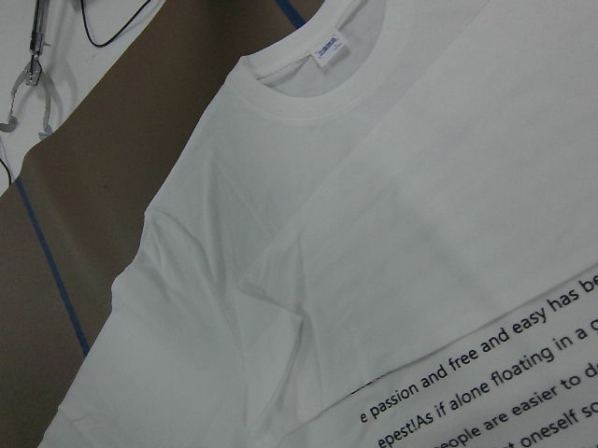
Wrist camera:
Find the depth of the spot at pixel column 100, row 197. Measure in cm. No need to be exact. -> about 50 cm
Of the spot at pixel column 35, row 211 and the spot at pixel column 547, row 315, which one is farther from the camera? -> the spot at pixel column 35, row 211
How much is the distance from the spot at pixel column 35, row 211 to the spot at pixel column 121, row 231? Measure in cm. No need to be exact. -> about 15 cm
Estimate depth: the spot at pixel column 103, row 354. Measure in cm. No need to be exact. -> about 47 cm
